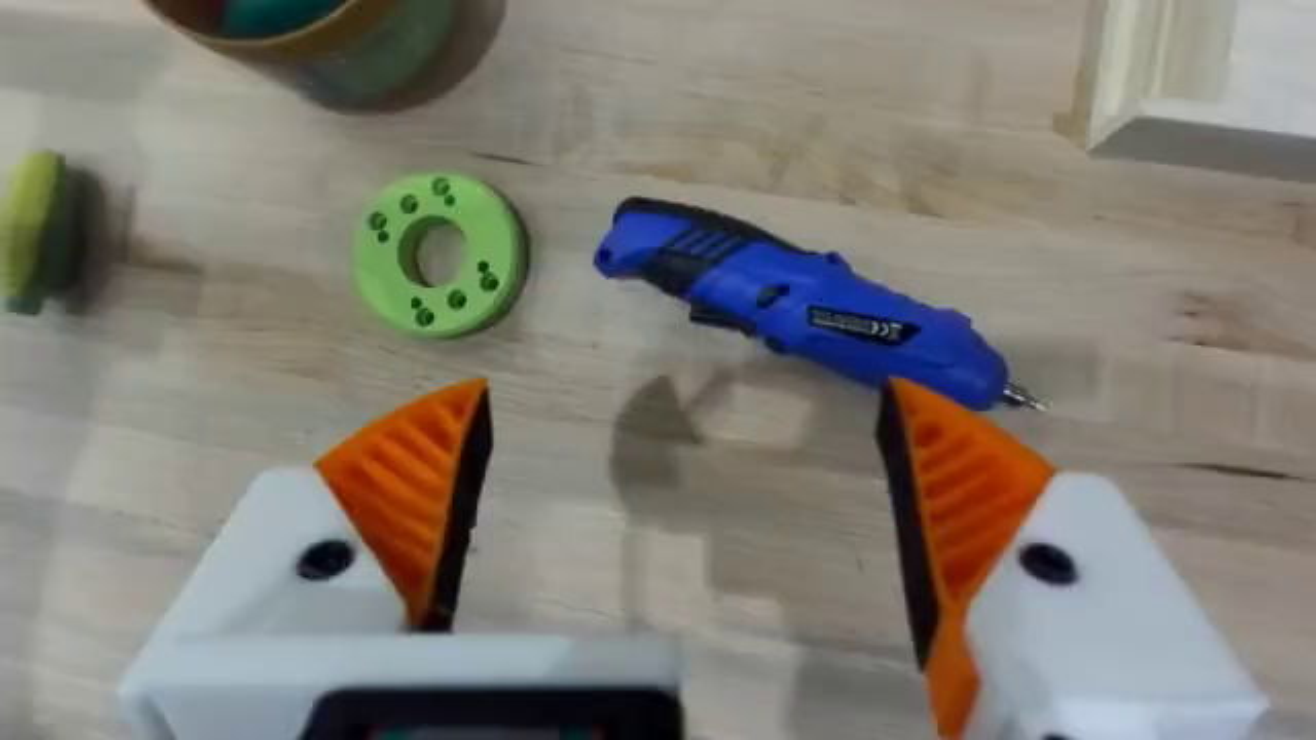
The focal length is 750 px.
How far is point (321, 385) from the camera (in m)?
0.41
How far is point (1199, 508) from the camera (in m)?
0.37
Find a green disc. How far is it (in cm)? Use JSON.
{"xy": [449, 309], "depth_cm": 38.8}
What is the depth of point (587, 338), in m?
0.40
